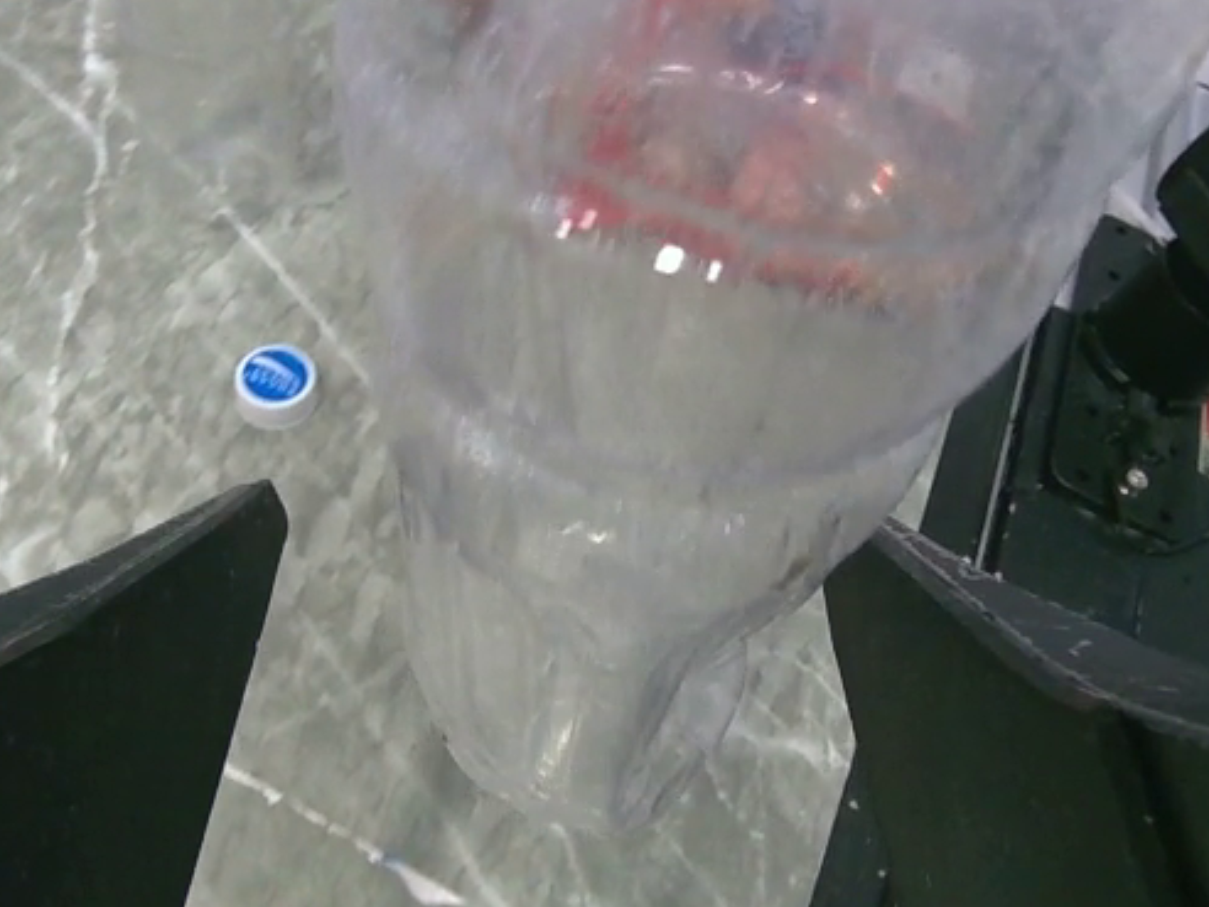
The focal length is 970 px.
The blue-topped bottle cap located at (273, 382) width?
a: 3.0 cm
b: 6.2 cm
a
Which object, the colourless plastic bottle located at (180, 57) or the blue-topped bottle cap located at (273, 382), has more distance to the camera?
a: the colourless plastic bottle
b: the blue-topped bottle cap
a
